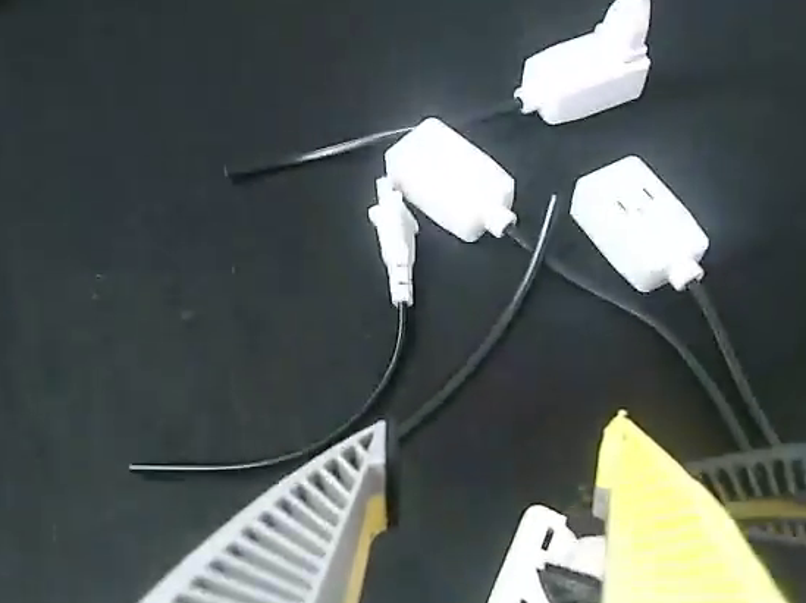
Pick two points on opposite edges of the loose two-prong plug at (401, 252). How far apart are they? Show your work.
Real size ≈ 5.1 cm
Edge pixels: (381, 176), (414, 297)
Size in pixels = √((414 - 381)² + (297 - 176)²) = 125 px
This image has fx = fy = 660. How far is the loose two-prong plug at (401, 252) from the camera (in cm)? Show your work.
Depth = focal length × real size / size in pixels = 660 × 5.1 / 125 = 26.9 cm
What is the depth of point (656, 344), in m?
0.244
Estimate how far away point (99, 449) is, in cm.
23.7
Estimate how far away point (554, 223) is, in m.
0.256
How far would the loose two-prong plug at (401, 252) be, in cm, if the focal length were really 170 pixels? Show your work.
Depth = focal length × real size / size in pixels = 170 × 5.1 / 125 = 6.9 cm
